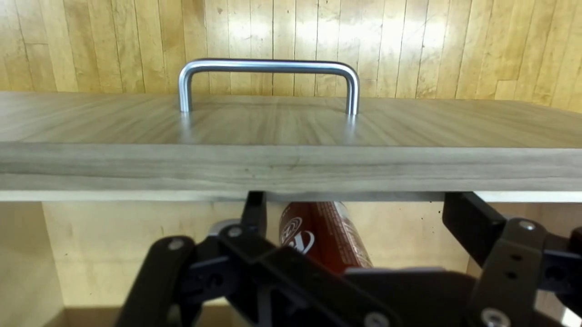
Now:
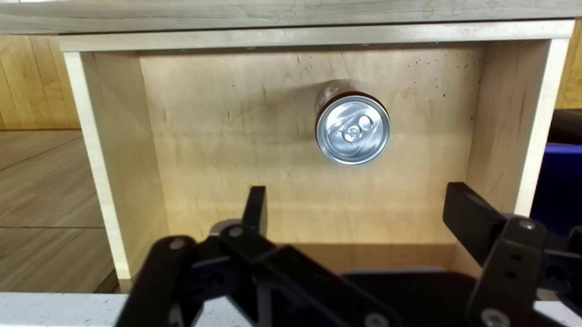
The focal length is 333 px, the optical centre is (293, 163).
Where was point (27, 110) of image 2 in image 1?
out of view
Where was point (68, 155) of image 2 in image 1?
out of view
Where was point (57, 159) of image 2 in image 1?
out of view
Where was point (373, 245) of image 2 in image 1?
hidden
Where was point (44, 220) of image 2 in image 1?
out of view
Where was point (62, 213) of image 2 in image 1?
out of view
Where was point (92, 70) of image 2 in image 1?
out of view
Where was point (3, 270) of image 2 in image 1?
out of view
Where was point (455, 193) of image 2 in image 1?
on the gripper
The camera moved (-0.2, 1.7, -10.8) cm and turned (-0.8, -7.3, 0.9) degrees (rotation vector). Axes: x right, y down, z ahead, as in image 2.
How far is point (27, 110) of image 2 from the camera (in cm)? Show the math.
Same point in image 1: out of view, so can't triangulate
Depth ≈ 110.1 cm
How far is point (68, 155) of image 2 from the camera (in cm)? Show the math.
Same point in image 1: out of view, so can't triangulate
Depth ≈ 76.6 cm
